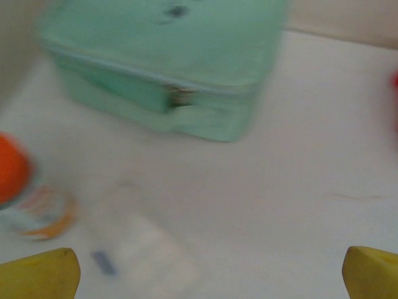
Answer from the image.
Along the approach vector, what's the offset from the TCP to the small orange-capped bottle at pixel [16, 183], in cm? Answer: 8.9 cm
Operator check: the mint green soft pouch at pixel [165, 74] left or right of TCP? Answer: left
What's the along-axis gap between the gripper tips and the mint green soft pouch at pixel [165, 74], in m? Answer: 0.196 m
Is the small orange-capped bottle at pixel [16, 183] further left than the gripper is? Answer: yes
